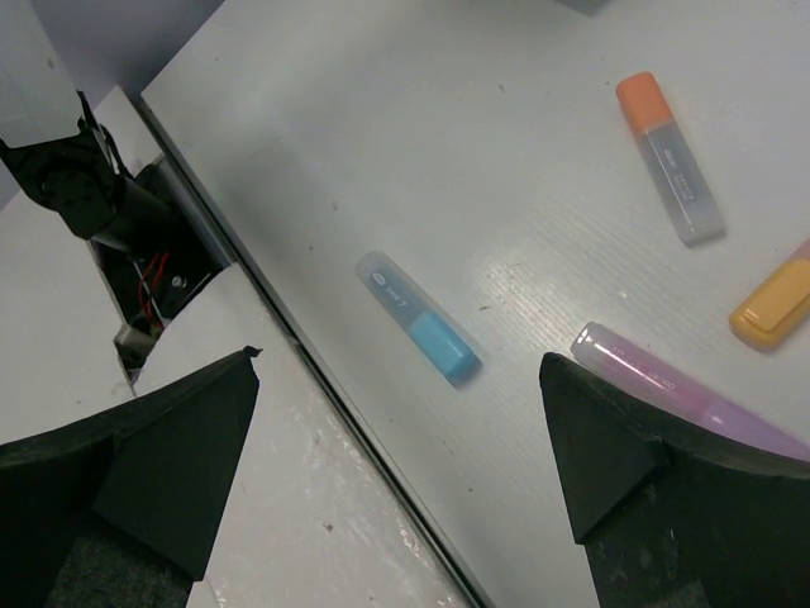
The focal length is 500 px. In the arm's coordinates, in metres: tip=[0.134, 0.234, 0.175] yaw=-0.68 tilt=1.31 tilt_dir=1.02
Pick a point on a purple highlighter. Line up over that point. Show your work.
Purple highlighter: pixel (600, 351)
Going straight down, the gripper lands at: (531, 435)
Gap right in the image: about 0.044 m
Gap up in the image: about 0.041 m
Image right, in the arm's axes = (cos(yaw), sin(yaw)) = (cos(-0.68), sin(-0.68)) = (0.778, -0.629)
Image up, in the arm's axes = (-sin(yaw), cos(yaw)) = (0.629, 0.778)
Move = gap right * image right + gap up * image up = 0.044 * (0.778, -0.629) + 0.041 * (0.629, 0.778) = (0.060, 0.004) m
Goal = tip + move = (0.134, 0.234) + (0.060, 0.004) = (0.194, 0.238) m
Distance to move = sqrt(0.060^2 + 0.004^2) = 0.060 m
Already lined up (within 0.02 m)? 0.060 >= 0.02, so no
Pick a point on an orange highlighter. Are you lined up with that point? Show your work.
Orange highlighter: pixel (777, 307)
Going straight down, the gripper lands at: (531, 435)
Gap right in the image: about 0.128 m
Gap up in the image: about 0.051 m
Image right, in the arm's axes = (cos(yaw), sin(yaw)) = (cos(-0.68), sin(-0.68)) = (0.778, -0.629)
Image up, in the arm's axes = (-sin(yaw), cos(yaw)) = (0.629, 0.778)
Move = gap right * image right + gap up * image up = 0.128 * (0.778, -0.629) + 0.051 * (0.629, 0.778) = (0.132, -0.041) m
Goal = tip + move = (0.134, 0.234) + (0.132, -0.041) = (0.266, 0.193) m
Distance to move = sqrt(0.132^2 + (-0.041)^2) = 0.138 m
Lined up (within 0.02 m)? 0.138 >= 0.02, so no
